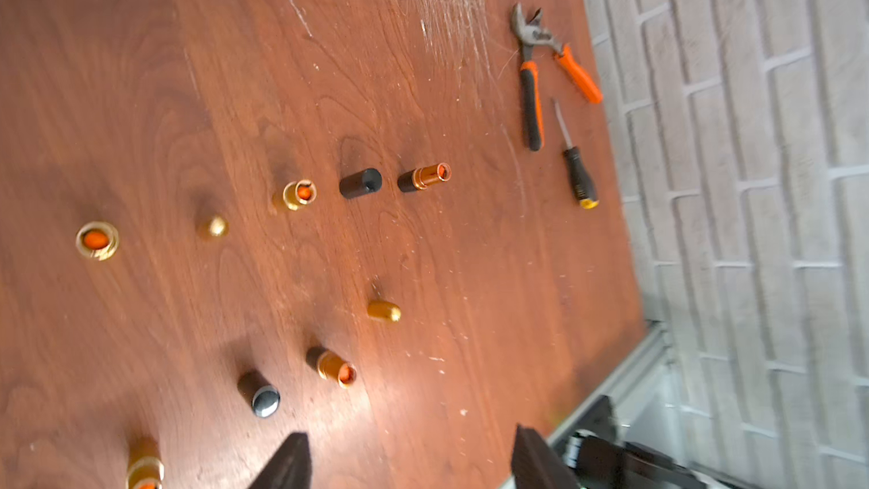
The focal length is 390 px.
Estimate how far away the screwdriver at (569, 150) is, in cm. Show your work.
Real size: about 15.8 cm
Endpoints: (552, 101), (591, 208)
Size in pixels = sqrt((591 - 552)^2 + (208 - 101)^2) = 114 px
Distance from the camera = focal length * real size / size in pixels = 390 * 15.8 / 114 = 54.1 cm
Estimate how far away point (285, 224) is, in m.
0.333
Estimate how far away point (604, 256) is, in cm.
61.4
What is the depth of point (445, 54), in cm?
44.1
